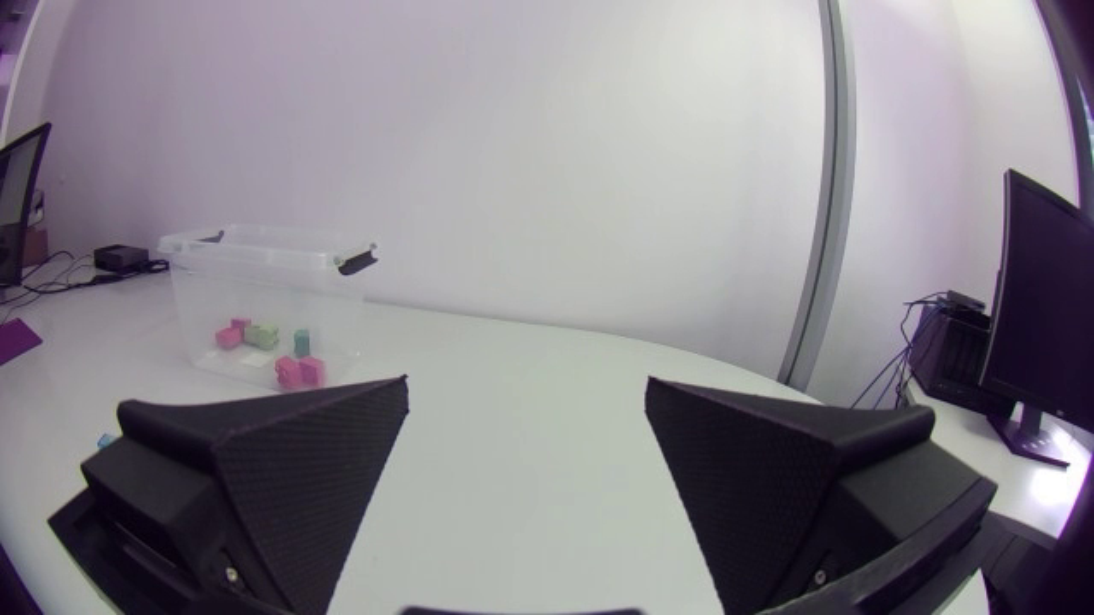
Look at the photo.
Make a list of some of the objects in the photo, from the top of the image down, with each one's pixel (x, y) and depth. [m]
1. clear plastic bin: [272, 308], 0.366 m
2. green block: [264, 337], 0.372 m
3. pink block: [226, 339], 0.368 m
4. pink block: [313, 371], 0.397 m
5. pink block: [288, 371], 0.388 m

